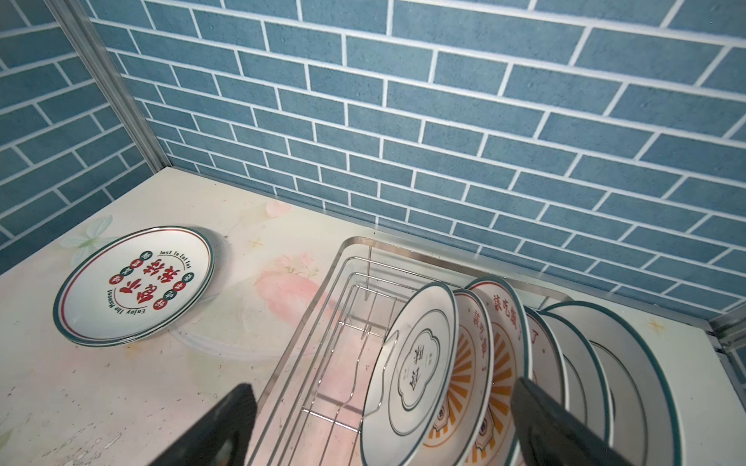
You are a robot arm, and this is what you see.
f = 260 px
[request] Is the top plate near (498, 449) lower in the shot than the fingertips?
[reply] yes
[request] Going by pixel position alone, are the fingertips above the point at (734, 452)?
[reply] yes
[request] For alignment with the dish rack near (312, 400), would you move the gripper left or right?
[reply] left
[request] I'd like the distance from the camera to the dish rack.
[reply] 13.3 inches
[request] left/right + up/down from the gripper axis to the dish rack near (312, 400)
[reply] 3.3 inches left; 9.2 inches down
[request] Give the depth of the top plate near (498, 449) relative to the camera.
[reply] 7.4 inches
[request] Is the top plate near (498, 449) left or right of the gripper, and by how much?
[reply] 3.4 inches right
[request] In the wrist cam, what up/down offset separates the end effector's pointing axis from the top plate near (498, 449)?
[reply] 4.7 inches down
